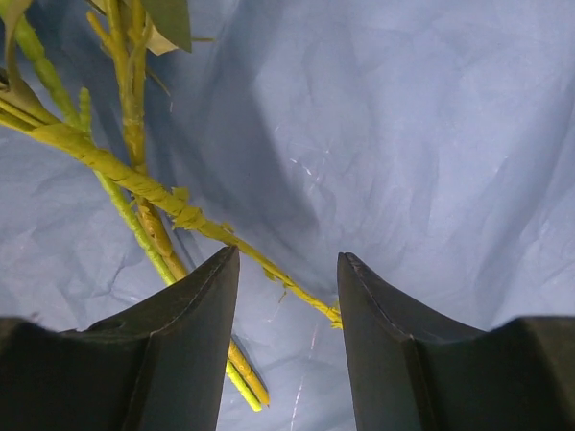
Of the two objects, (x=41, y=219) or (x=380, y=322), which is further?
(x=41, y=219)

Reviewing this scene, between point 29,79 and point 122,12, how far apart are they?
40mm

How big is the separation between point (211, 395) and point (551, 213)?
0.194 m

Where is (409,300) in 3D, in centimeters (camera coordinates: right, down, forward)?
(3.0, 2.1, 9.3)

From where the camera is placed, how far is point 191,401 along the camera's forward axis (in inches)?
3.29

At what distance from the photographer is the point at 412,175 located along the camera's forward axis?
0.562 feet

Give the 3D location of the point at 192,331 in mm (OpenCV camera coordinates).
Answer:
(-21, 26, 84)

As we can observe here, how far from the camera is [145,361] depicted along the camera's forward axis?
0.190 feet

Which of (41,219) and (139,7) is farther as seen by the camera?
(41,219)

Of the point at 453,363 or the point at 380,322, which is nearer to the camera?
the point at 453,363

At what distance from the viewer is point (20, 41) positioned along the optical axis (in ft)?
0.392

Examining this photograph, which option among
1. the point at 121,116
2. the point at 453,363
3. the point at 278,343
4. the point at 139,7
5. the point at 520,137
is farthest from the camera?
the point at 278,343

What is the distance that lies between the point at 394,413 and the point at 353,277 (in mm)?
44

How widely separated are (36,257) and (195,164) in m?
0.078

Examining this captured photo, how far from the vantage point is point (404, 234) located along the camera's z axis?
0.608ft

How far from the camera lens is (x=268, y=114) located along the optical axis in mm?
149

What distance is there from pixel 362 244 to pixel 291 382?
0.097m

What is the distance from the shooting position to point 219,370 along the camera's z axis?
0.378 ft

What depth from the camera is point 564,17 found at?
0.152 metres

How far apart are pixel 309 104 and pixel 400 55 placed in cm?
4.1

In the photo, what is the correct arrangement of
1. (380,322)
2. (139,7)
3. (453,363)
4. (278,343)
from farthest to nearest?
1. (278,343)
2. (139,7)
3. (380,322)
4. (453,363)

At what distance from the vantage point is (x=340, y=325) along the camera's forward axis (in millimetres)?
205

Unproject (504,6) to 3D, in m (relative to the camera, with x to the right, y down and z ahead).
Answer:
(0.086, -0.083, 0.146)
